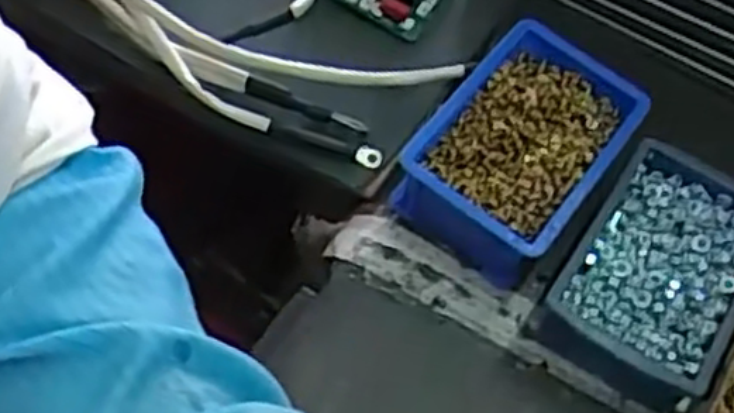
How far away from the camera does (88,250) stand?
0.988ft

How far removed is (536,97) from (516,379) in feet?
0.563

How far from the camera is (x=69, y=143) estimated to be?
31.8 centimetres

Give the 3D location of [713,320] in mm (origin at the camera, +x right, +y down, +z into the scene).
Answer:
(191, 63, 529)

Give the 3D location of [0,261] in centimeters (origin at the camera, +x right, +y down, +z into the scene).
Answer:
(-11.3, 1.7, 29.5)

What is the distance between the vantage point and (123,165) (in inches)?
13.01

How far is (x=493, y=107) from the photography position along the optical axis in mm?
578

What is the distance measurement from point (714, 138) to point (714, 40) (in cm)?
7.5

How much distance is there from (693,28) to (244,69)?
1.007ft

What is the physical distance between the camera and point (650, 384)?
54.3 centimetres

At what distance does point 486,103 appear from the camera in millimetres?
577

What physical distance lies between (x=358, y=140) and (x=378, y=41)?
85 millimetres

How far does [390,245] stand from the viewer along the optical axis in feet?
1.889

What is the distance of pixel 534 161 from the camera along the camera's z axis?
0.557m

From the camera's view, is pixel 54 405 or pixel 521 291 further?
pixel 521 291

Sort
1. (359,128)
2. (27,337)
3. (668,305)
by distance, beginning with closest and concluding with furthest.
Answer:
1. (27,337)
2. (668,305)
3. (359,128)

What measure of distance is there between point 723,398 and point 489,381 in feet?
0.410

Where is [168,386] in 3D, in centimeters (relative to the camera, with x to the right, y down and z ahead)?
(-6.0, 5.5, 28.9)

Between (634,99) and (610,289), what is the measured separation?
12.6 centimetres

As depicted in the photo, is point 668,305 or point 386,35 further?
point 386,35

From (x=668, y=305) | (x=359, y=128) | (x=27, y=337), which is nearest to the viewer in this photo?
(x=27, y=337)

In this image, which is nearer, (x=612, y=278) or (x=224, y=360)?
(x=224, y=360)

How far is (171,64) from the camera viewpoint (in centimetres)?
61.4
